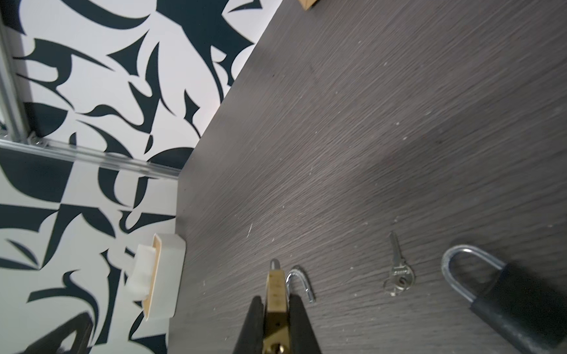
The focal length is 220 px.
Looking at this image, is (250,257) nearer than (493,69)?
No

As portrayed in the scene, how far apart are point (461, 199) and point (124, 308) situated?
76.1 cm

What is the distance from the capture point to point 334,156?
22.9 cm

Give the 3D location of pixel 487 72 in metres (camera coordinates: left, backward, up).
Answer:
(-0.129, -0.145, 0.062)

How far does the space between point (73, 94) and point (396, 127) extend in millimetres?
699

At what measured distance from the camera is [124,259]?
61.9 centimetres

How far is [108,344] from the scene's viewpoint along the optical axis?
522 mm

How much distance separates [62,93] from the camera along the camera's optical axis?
510mm

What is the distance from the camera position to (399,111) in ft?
0.607

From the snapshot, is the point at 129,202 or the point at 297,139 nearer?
the point at 297,139

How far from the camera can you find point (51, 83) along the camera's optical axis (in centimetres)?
48.5

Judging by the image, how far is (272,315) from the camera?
0.078m

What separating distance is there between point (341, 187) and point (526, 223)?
0.394ft

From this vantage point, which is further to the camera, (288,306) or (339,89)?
(339,89)

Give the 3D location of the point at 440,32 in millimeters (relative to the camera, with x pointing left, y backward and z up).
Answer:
(-118, -172, 102)

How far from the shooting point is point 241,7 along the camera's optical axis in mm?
431

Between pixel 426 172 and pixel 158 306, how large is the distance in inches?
23.95

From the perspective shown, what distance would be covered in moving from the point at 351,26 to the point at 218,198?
0.350 m

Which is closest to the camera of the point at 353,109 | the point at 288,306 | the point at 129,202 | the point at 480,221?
the point at 288,306

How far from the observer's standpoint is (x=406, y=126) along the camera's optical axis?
178 mm

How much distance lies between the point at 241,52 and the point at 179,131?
1.010 feet

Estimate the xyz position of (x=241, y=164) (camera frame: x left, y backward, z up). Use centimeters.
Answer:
(7.6, -39.2, 2.1)

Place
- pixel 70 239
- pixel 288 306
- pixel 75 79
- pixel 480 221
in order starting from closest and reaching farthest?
pixel 288 306, pixel 480 221, pixel 75 79, pixel 70 239
